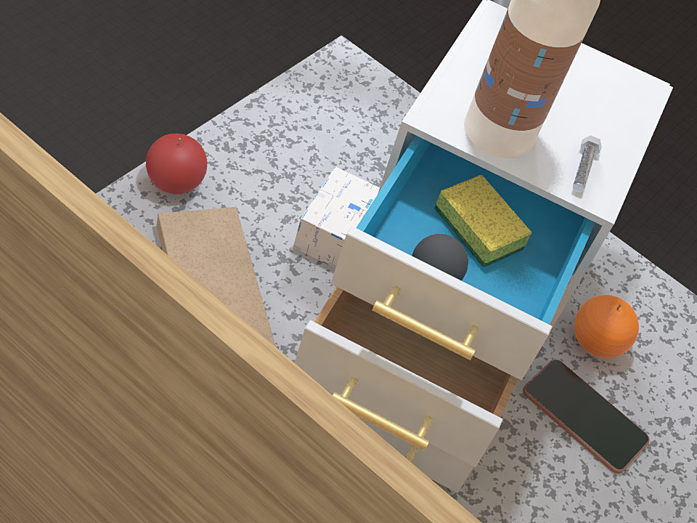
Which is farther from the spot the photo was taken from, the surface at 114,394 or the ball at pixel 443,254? ball at pixel 443,254
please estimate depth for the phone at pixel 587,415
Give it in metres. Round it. 1.3
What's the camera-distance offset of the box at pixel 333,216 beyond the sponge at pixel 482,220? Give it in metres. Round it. 0.2
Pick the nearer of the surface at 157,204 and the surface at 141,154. surface at 157,204
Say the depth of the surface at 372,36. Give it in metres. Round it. 3.1
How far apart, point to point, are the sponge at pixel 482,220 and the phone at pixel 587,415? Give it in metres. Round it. 0.3
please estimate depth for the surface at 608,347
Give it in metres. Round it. 1.4
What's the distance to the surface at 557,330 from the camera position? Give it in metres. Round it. 1.4
